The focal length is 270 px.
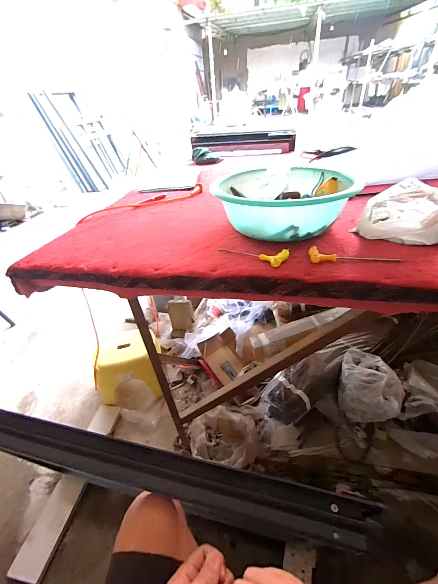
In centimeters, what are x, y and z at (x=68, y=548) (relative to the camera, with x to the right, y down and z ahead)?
(-46.9, 79.8, 84.0)

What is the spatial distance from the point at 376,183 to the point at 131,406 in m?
1.297

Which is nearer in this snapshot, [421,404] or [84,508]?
[421,404]

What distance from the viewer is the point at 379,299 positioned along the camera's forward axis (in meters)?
0.464

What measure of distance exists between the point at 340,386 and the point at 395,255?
506mm

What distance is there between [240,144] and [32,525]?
1.791 meters

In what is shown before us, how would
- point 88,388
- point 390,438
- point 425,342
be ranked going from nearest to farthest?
point 390,438
point 425,342
point 88,388

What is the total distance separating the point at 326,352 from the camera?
0.931 metres

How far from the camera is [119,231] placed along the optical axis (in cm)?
70.4

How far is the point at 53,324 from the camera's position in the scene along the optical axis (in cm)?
161.9

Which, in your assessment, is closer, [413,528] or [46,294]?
[413,528]

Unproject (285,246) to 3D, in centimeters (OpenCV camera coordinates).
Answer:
(13.4, -9.1, 54.5)

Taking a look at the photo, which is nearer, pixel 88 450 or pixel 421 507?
pixel 88 450

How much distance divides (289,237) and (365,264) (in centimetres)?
14.7

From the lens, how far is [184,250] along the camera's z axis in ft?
1.916

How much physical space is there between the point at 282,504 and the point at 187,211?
2.321ft

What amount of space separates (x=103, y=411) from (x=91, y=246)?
2.759 ft

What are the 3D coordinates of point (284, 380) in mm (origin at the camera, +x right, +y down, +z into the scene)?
(201, 272, 827)

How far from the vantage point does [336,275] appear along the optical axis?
46.5cm

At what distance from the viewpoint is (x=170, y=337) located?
1.429 metres

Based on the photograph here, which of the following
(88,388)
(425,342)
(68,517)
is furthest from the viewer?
(88,388)

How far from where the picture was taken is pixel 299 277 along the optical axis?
0.470 m

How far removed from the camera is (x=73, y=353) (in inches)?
59.96
